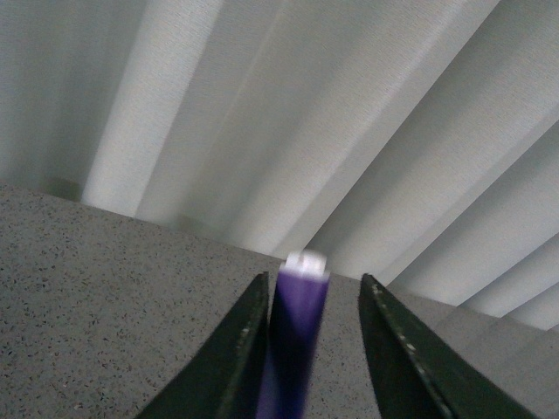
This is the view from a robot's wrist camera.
* **the spot at (436, 207) depth estimate:** 395 mm.
* **d(the spot at (436, 207), the spot at (189, 265)):** 278 mm.
* **the spot at (465, 114) distance from lens:** 350 mm.
* **nearer the camera, the spot at (286, 309) or the spot at (424, 19):** The spot at (286, 309).
* **lens-to-spot at (508, 93) distance:** 330 mm.
* **the spot at (189, 265) range from camera:** 325 mm.
